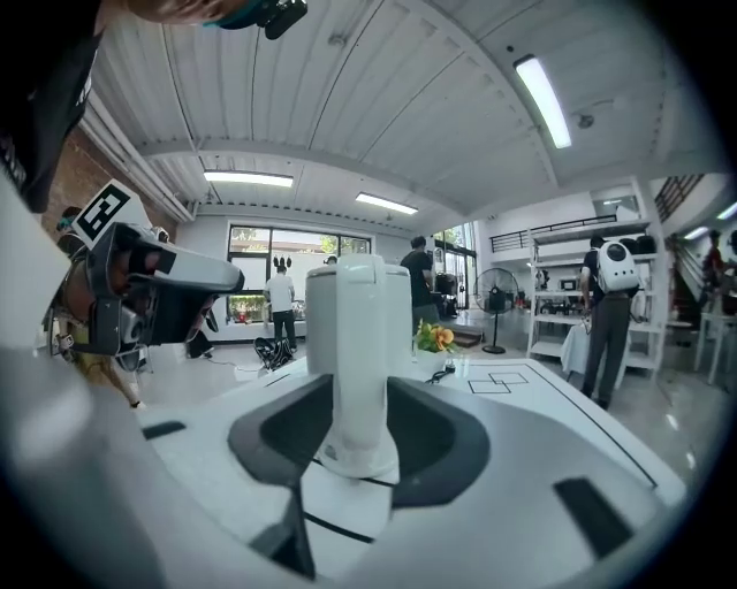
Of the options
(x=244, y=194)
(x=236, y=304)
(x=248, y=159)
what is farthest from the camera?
(x=236, y=304)

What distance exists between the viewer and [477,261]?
548.6cm

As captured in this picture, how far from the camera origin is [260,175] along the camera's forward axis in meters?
1.746

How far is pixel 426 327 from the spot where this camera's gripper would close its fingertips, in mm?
393

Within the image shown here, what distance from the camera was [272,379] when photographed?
16.15 inches

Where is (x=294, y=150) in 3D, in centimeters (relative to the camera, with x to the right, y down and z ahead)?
(-81.4, -180.5, 172.5)

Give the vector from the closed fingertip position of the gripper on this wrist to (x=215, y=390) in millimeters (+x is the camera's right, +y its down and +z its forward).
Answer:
(-1608, 1026, 1370)

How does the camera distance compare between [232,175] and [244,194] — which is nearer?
[232,175]

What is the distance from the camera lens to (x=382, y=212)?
3.703m

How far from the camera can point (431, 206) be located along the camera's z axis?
3.309m

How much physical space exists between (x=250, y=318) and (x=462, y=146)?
4.812m

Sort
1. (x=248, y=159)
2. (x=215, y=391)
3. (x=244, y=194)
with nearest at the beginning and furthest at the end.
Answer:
1. (x=215, y=391)
2. (x=248, y=159)
3. (x=244, y=194)

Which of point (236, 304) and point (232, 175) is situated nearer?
point (232, 175)

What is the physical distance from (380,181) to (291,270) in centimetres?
272.5

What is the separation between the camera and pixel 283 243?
3795mm

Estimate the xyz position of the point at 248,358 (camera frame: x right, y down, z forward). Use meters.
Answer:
(-1.863, 1.065, 2.533)

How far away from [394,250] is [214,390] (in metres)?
4.712

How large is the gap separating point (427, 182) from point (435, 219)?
1.612m

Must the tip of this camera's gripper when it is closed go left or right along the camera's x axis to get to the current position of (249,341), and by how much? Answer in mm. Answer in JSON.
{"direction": "left", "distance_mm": 2374}

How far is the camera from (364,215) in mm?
3894

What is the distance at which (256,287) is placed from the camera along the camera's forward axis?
11.711 feet

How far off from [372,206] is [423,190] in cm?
114.6

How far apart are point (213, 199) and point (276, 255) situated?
1816 millimetres

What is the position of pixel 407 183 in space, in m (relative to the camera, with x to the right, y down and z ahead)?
(0.766, -1.807, 2.492)

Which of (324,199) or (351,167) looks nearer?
(351,167)

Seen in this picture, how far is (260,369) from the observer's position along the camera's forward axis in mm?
2164

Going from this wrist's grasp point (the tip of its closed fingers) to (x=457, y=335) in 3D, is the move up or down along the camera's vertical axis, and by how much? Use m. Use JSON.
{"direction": "down", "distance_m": 0.761}
